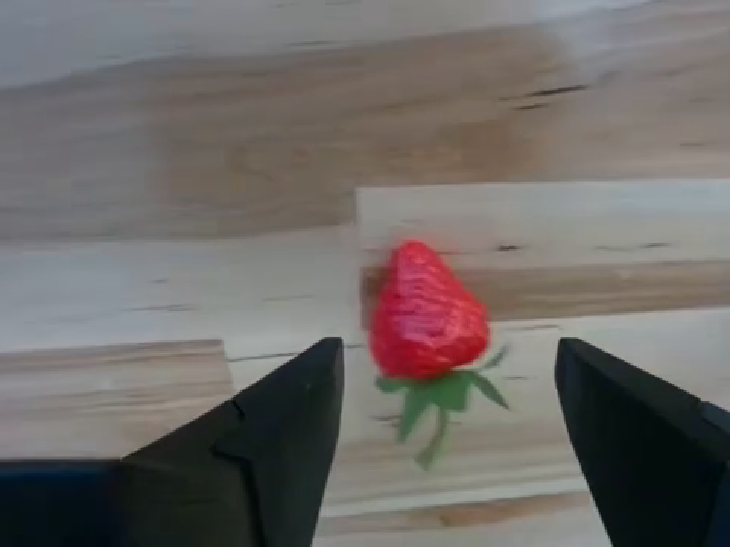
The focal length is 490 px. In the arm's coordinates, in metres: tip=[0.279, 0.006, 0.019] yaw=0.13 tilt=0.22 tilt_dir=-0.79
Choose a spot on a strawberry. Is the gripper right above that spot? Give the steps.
Strawberry: at (431, 324)
Going straight down, the gripper lands at: (454, 342)
Error right in the picture: about -0.006 m
Error up in the picture: about 0.004 m
Picture right, in the arm's axes = (cos(yaw), sin(yaw)) = (cos(0.13), sin(0.13)) = (0.992, 0.130)
Picture up, in the arm's axes = (-sin(yaw), cos(yaw)) = (-0.130, 0.992)
Move = error right * picture right + error up * picture up = -0.006 * (0.992, 0.130) + 0.004 * (-0.130, 0.992) = (-0.006, 0.003) m
Target = tip + move = (0.279, 0.006) + (-0.006, 0.003) = (0.273, 0.009) m
Distance to move = sqrt((-0.006)^2 + 0.003^2) = 0.007 m
Lined up (within 0.02 m)? 0.007 < 0.02, so yes
